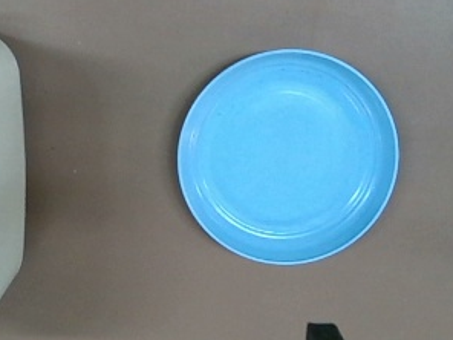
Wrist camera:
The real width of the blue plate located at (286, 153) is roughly 19.8 cm.
